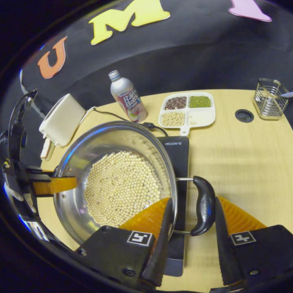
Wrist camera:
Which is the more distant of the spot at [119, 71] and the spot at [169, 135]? For the spot at [119, 71] versus the spot at [169, 135], the deeper object is the spot at [119, 71].
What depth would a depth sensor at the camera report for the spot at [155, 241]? The distance from the camera to the spot at [155, 241] is 7.1 cm.
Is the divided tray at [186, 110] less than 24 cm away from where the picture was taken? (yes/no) No
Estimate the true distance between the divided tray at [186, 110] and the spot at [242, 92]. A string stretched from the divided tray at [186, 110] to the spot at [242, 92] would measure 21.5 cm.
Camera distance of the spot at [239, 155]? The image puts the spot at [239, 155] at a depth of 22.4 cm.
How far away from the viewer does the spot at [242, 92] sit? The spot at [242, 92] has a depth from the camera of 31.5 cm.
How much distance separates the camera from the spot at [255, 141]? From the viewpoint of this photo, the spot at [255, 141] is 22.2 cm away.
